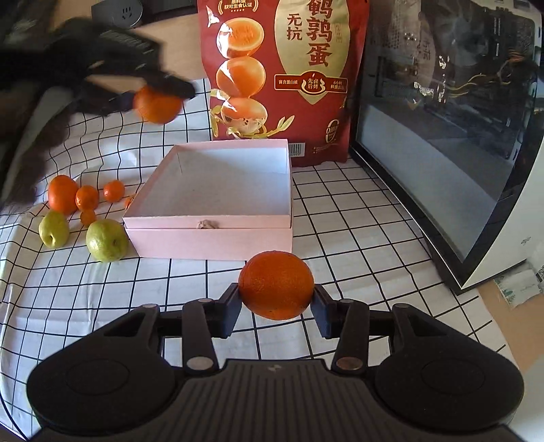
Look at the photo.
point (283, 32) camera distance (centimeters): 30
camera depth of point (146, 71) (centimeters): 15
point (146, 204) depth (centimeters): 31
farther from viewpoint point (441, 339) vs point (463, 86): point (463, 86)
